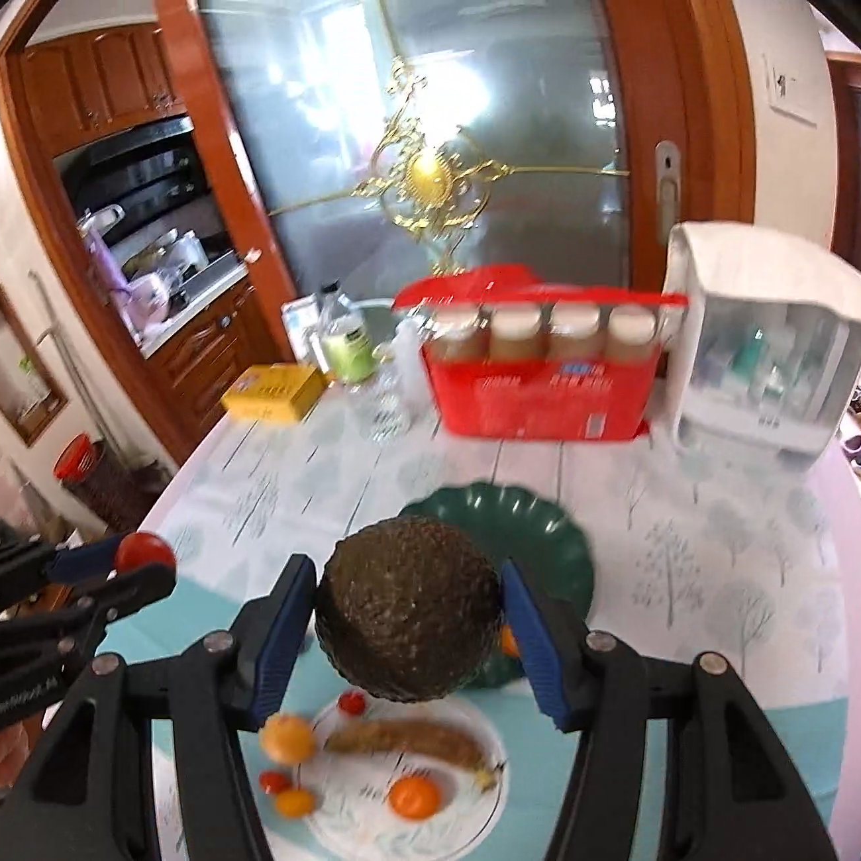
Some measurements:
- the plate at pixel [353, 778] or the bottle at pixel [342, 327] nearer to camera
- It looks like the plate is nearer.
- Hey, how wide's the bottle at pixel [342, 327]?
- Probably around 0.077 metres.
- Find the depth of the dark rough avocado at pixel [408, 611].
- 0.102 metres.
